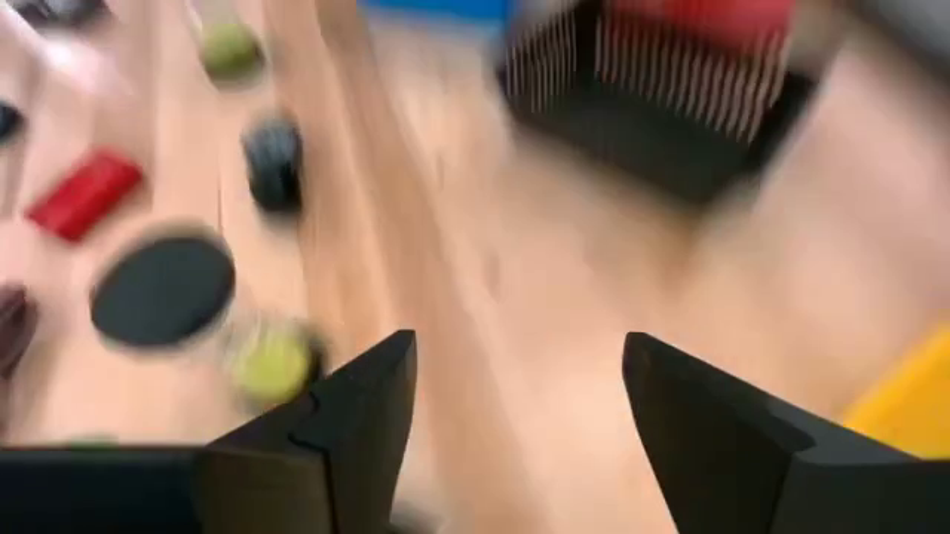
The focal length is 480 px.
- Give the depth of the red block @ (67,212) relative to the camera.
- About 28.7 centimeters.
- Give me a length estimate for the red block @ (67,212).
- About 6.0 centimeters.
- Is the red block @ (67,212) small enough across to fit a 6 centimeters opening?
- Yes.
